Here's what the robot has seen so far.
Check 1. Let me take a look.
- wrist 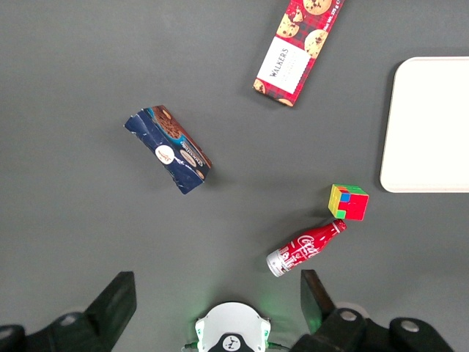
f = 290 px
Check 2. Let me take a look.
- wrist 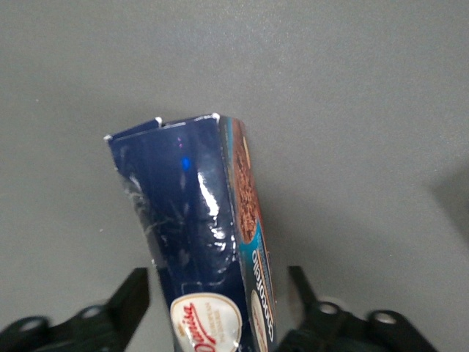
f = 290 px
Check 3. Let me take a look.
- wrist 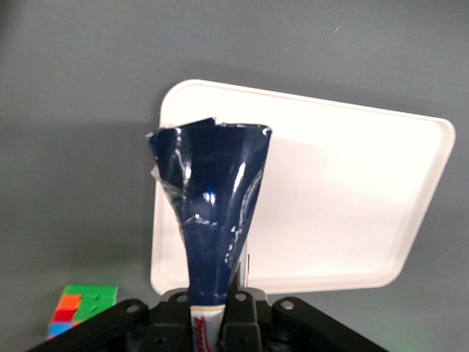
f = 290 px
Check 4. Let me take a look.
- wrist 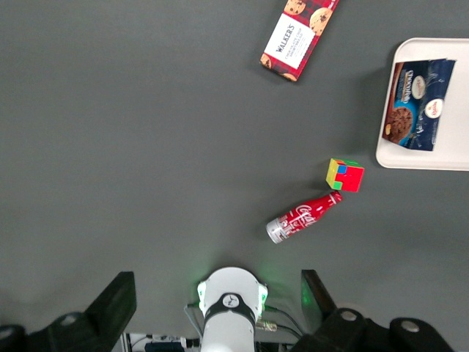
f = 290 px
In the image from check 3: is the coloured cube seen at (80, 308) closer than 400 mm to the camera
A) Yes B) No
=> A)
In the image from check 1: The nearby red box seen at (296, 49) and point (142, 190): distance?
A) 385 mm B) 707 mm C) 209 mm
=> A)
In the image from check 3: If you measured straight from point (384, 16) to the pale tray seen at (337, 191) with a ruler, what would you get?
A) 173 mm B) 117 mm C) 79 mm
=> A)
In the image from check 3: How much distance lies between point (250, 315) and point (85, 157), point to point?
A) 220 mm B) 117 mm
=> A)
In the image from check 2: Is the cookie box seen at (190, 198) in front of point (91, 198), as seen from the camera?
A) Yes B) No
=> A)
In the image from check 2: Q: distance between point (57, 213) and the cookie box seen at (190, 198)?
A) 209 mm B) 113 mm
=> A)
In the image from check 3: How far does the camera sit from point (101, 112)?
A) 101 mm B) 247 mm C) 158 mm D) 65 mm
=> B)
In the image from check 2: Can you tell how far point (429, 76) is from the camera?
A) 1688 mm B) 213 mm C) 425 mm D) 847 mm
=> B)
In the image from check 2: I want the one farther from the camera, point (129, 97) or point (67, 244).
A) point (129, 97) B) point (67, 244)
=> B)
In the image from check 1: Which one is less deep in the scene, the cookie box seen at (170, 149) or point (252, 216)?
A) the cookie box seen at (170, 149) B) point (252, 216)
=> A)
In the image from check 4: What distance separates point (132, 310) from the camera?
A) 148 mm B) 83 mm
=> A)
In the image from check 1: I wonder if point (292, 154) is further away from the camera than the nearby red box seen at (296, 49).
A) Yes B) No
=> A)
